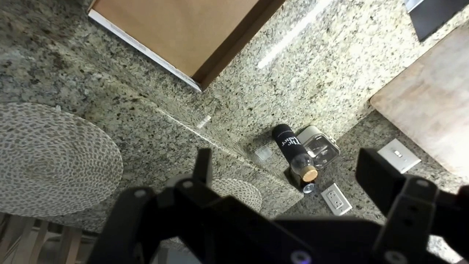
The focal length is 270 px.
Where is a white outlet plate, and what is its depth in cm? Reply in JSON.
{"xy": [336, 199], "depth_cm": 100.8}
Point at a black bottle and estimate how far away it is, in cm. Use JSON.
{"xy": [289, 143], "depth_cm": 89.6}
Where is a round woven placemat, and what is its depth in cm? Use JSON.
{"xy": [54, 161], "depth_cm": 66.6}
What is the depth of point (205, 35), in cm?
69.6
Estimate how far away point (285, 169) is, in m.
1.144
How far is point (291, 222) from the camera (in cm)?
9.5
